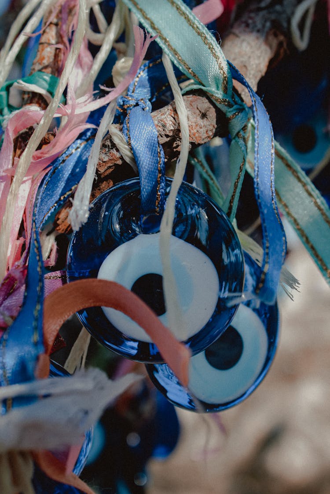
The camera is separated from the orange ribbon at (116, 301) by 14 centimetres.
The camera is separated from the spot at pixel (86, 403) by 13 centimetres.
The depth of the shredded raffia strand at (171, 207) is 15 centimetres.
